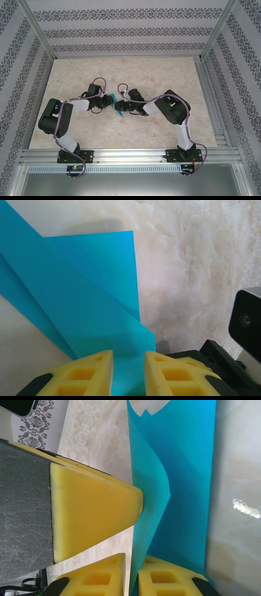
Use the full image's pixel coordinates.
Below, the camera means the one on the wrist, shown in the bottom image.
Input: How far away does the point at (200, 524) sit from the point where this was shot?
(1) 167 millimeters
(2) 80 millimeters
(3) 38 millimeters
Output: (2) 80 millimeters
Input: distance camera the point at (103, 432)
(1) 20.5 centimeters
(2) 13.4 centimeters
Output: (1) 20.5 centimeters
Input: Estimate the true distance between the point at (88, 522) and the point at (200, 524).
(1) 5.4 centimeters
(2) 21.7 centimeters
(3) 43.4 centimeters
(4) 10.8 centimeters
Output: (1) 5.4 centimeters
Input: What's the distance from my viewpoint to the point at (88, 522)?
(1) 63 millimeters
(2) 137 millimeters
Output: (1) 63 millimeters
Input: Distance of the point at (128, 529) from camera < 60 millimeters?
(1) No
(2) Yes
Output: (1) No
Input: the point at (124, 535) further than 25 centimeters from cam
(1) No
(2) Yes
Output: (1) No
